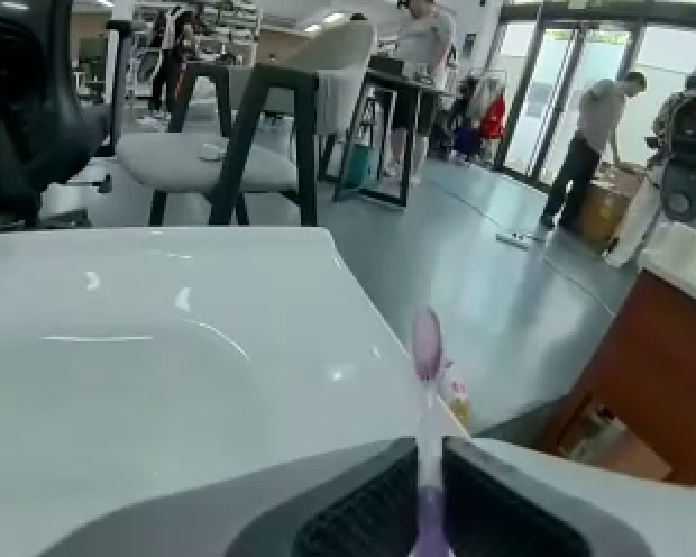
Q: From where this photo was taken, how far away is pixel 191,142 in meters?
A: 0.74 m
Q: From where this photo was taken, how far away is pixel 569,178 in meters?
A: 2.50 m
Q: From where this photo was taken, how far away is pixel 427,178 in meters?
A: 3.16 m
Q: From where this photo was taken, how far away is pixel 618,106 in meters?
A: 2.04 m
